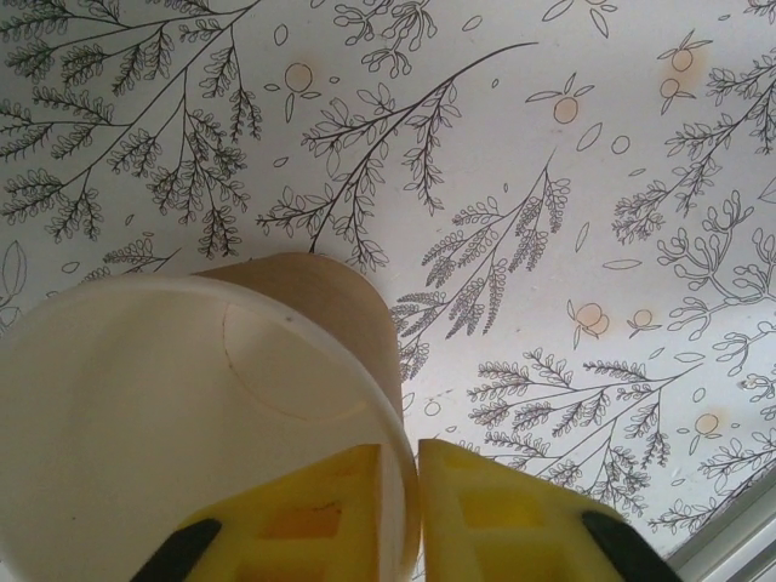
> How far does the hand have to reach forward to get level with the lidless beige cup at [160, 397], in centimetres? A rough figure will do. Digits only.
4
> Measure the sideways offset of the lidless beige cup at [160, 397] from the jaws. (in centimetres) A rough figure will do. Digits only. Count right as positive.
-7
